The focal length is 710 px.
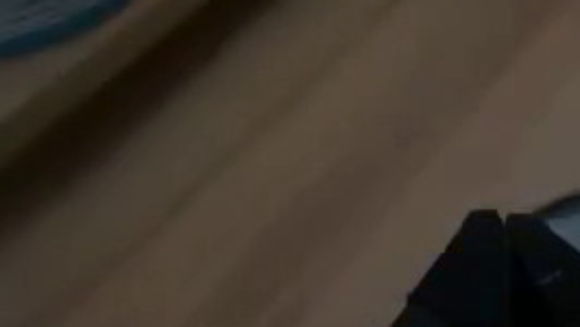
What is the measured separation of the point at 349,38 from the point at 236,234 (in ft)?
0.253

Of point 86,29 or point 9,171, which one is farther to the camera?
point 9,171

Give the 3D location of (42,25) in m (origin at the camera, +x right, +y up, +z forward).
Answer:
(-0.058, 0.034, 0.185)

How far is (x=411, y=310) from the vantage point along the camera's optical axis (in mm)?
73

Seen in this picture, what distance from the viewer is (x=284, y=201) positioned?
20.6cm

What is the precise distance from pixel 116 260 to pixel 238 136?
48 millimetres

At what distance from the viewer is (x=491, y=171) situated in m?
0.200

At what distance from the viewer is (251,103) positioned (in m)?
0.227

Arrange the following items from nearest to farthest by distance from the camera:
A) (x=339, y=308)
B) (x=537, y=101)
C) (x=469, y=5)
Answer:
1. (x=339, y=308)
2. (x=537, y=101)
3. (x=469, y=5)

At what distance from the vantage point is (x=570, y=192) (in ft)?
0.632

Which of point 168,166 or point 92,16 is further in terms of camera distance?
point 168,166

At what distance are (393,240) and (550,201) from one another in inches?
1.82

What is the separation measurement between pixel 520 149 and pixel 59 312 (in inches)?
5.19

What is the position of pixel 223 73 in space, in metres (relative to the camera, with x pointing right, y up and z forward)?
(-0.020, 0.029, 0.235)

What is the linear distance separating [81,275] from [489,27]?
144mm

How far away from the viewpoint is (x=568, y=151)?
7.87 inches

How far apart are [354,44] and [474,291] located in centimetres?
16.7

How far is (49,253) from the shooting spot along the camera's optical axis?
0.209m

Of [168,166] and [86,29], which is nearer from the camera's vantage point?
[86,29]

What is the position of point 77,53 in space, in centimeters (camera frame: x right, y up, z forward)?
(-5.1, 2.8, 19.0)

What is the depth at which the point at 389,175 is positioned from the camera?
0.674 ft

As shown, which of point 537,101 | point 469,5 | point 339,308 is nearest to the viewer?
point 339,308

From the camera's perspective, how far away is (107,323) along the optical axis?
195 millimetres
